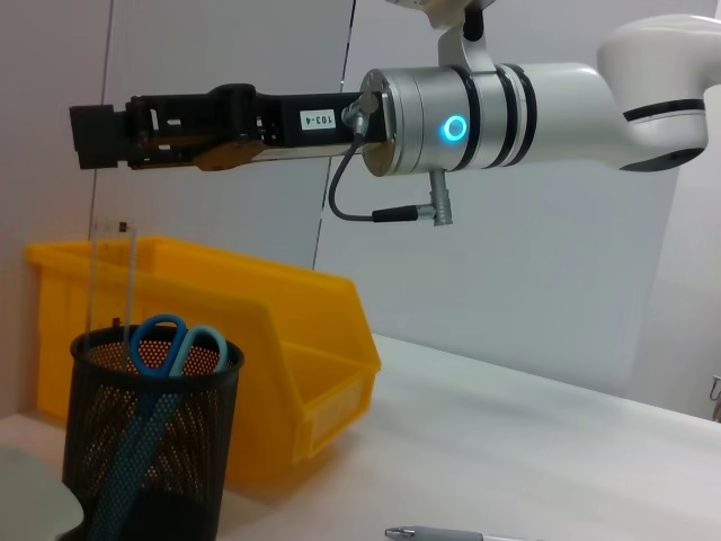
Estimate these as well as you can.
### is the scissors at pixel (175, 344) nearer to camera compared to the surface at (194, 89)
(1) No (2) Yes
(2)

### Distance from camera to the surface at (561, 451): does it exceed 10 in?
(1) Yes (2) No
(1)

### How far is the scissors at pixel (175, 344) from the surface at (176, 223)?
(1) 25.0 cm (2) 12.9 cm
(1)

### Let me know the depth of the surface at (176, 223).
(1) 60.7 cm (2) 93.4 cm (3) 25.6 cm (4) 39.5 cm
(1)

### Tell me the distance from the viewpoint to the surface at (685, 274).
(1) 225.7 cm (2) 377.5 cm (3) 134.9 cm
(1)

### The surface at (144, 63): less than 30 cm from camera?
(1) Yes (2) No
(2)

